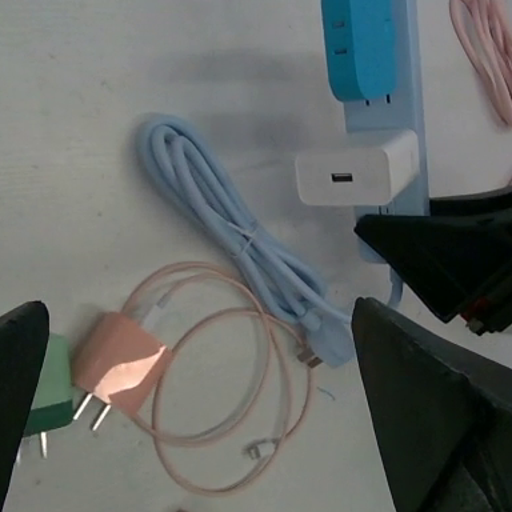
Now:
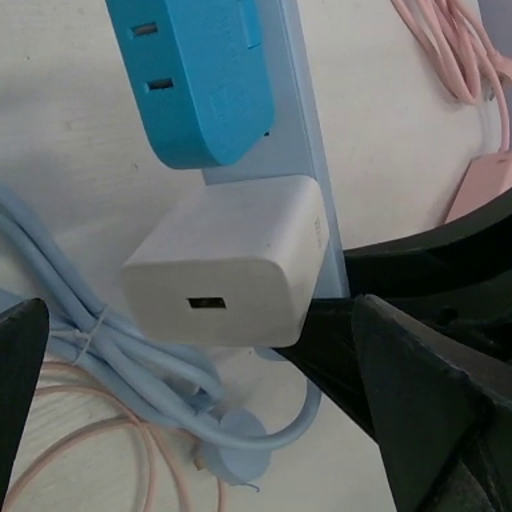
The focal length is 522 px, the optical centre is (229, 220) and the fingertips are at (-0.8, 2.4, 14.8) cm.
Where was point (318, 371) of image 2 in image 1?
[399, 265]
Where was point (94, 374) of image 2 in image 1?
[247, 267]
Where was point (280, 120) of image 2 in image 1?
[397, 94]
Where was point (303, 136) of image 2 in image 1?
[410, 104]
